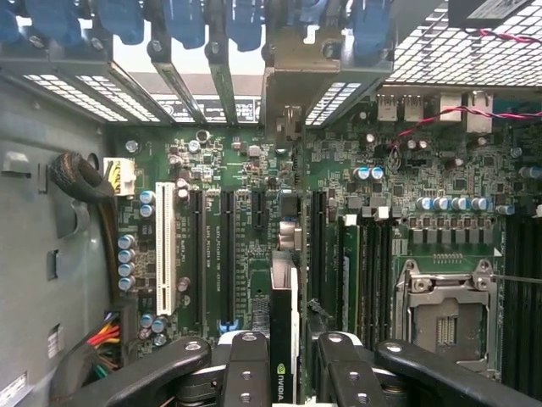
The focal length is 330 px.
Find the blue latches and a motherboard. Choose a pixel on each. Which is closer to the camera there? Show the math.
Blue latches: pixel (185, 16), depth ≈ 10.4 cm
Motherboard: pixel (255, 195), depth ≈ 21.9 cm
Compare the depths: 10.4 < 21.9
Closer to the camera: blue latches
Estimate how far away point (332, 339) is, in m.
0.107
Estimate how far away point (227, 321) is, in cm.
22.3
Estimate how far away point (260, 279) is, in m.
0.231
